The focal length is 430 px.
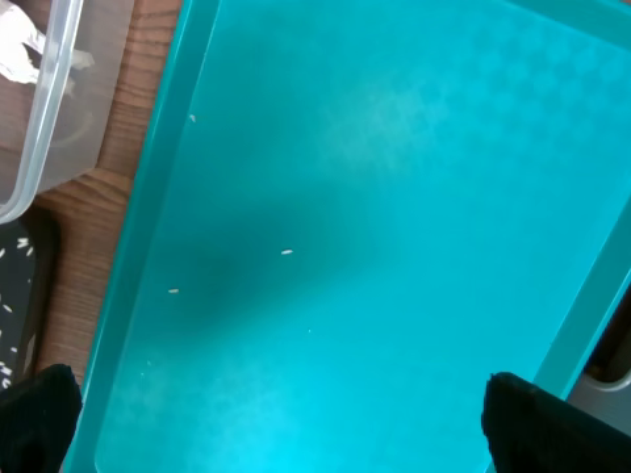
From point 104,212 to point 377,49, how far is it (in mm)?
186

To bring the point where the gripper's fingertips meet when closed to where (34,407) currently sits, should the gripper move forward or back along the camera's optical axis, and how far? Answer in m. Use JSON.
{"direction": "back", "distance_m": 0.020}

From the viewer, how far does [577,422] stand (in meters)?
0.073

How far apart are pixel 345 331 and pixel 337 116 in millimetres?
135

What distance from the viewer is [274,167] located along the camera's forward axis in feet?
0.822

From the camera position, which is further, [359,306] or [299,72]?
[359,306]

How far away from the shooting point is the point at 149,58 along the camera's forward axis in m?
0.232

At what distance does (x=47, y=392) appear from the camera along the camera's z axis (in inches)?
3.14

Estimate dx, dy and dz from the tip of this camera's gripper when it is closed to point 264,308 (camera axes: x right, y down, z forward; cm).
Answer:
(-2.4, 1.2, 17.5)

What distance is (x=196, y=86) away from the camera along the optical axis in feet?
0.773

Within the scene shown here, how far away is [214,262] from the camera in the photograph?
259 millimetres

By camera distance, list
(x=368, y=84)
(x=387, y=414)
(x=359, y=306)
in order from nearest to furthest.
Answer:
(x=368, y=84) < (x=359, y=306) < (x=387, y=414)

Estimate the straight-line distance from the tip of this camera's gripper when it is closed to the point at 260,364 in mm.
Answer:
193

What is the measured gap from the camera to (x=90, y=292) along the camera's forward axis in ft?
0.849

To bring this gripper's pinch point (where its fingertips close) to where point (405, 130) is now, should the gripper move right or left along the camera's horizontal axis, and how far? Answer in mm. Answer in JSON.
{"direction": "right", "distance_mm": 61}

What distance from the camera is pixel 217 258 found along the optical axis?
0.259 metres

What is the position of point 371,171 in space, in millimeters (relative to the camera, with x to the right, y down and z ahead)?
(33, -39, 258)

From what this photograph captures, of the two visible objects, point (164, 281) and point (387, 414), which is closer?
point (164, 281)

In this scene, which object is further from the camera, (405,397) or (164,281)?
(405,397)

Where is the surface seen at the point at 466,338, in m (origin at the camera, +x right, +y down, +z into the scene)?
(0.099, 0.068, 0.291)

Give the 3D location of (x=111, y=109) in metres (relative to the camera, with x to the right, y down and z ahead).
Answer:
(-0.118, -0.073, 0.236)

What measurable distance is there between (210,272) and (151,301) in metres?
0.042

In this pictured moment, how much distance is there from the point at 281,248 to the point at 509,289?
15.0cm

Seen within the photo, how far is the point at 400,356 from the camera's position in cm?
28.9

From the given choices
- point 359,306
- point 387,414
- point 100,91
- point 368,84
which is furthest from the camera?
point 387,414

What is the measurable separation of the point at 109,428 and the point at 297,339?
0.471 feet

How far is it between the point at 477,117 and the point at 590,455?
8.78 inches
